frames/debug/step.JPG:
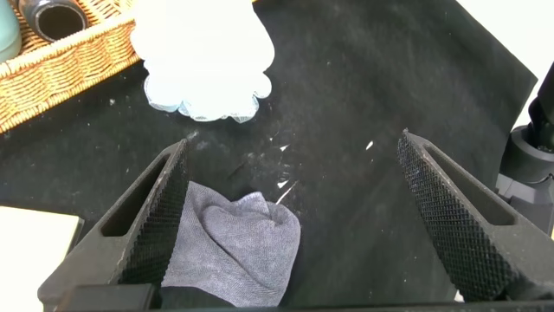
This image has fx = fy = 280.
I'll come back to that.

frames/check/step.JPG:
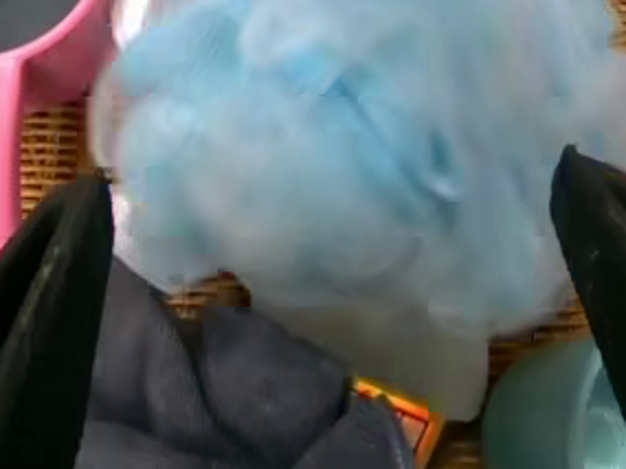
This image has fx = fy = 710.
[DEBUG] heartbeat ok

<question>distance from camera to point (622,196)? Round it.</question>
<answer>approximately 0.11 m</answer>
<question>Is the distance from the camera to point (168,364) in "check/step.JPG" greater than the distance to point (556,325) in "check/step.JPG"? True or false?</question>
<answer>false</answer>
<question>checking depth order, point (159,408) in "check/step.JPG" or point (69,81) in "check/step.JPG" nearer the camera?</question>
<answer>point (159,408) in "check/step.JPG"</answer>
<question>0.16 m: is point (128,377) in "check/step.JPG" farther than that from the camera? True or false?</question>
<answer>true</answer>
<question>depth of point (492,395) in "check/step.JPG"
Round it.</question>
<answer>approximately 0.25 m</answer>
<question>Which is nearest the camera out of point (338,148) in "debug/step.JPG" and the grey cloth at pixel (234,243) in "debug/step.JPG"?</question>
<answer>the grey cloth at pixel (234,243) in "debug/step.JPG"</answer>
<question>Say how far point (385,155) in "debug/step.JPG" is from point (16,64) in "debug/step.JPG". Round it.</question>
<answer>approximately 0.40 m</answer>
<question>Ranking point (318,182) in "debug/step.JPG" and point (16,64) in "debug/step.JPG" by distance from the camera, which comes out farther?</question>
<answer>point (318,182) in "debug/step.JPG"</answer>
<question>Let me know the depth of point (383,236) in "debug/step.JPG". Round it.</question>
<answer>approximately 0.34 m</answer>
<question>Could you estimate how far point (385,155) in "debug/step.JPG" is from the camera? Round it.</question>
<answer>approximately 0.39 m</answer>
